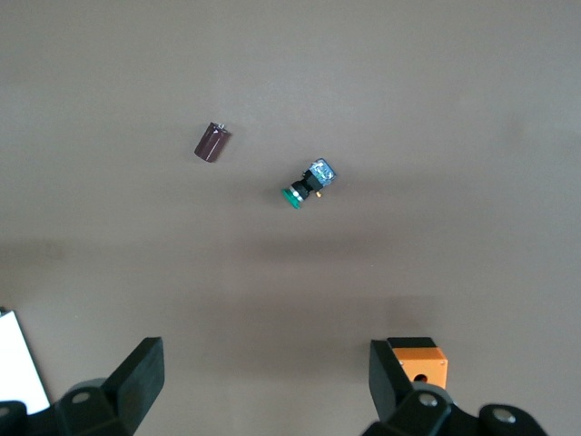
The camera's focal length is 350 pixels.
Question: teleop check: sideways distance from claw to the purple cylinder?
A. left: 93 millimetres B. right: 93 millimetres
Answer: A

Question: As seen by the hand camera, should the hand move up or down to line up on the purple cylinder?
A. down B. up
Answer: B

Question: Depth to the purple cylinder, please.
A. 495 millimetres B. 249 millimetres C. 125 millimetres
Answer: A

